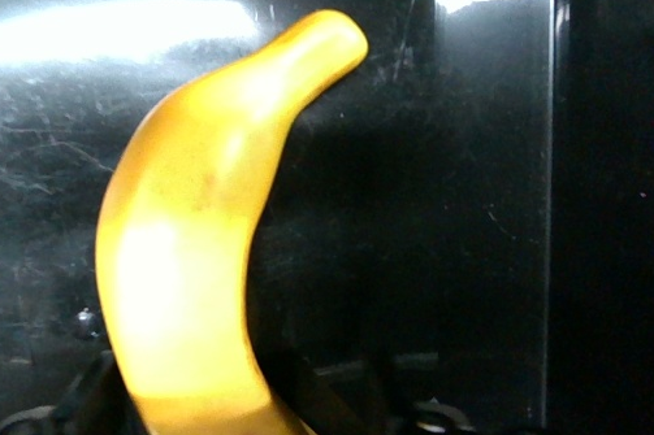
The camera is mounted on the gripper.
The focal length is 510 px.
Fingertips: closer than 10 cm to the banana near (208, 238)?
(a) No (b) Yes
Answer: b
